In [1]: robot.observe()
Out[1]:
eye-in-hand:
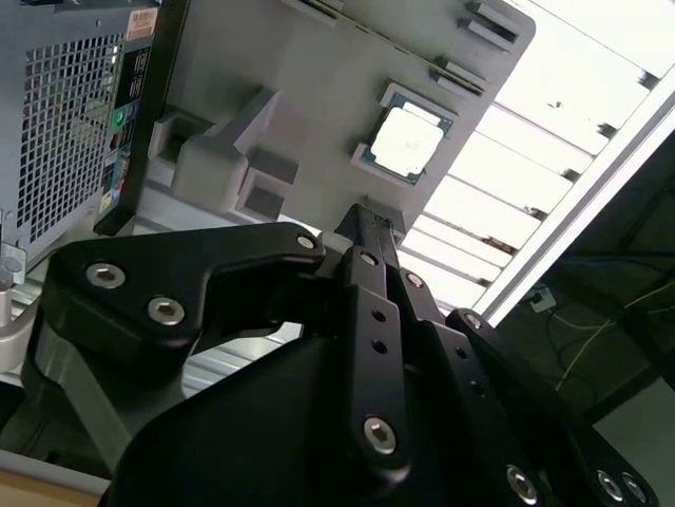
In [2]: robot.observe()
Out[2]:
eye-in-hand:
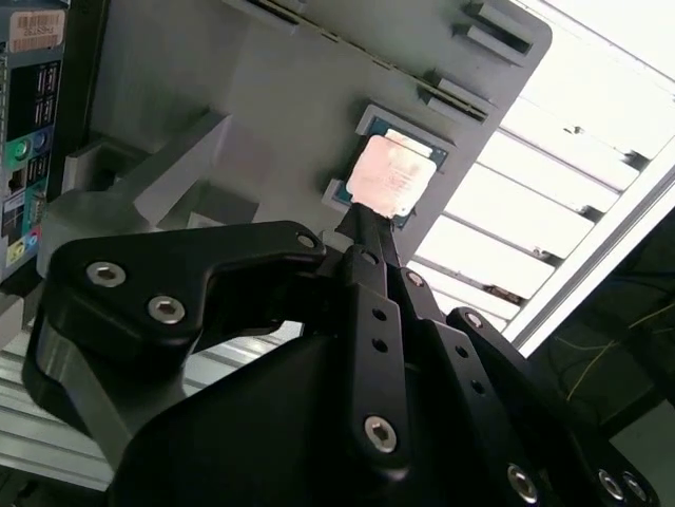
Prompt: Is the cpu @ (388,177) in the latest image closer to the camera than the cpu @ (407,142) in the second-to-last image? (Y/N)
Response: Y.

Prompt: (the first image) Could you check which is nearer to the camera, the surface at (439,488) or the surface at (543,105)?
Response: The surface at (439,488).

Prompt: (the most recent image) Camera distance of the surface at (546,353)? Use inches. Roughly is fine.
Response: 55 in.

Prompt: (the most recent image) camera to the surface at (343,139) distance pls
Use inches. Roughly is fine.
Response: 10 in.

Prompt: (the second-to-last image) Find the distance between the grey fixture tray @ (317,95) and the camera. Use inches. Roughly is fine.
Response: 12 in.

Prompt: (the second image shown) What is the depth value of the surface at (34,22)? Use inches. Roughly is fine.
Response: 7 in.

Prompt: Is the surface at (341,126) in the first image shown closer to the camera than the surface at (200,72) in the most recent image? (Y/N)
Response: N.

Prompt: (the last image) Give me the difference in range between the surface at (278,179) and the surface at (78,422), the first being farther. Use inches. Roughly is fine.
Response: 7 in.

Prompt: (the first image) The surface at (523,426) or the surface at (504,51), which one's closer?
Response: The surface at (523,426).

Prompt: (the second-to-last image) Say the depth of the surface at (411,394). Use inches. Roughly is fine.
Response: 3 in.

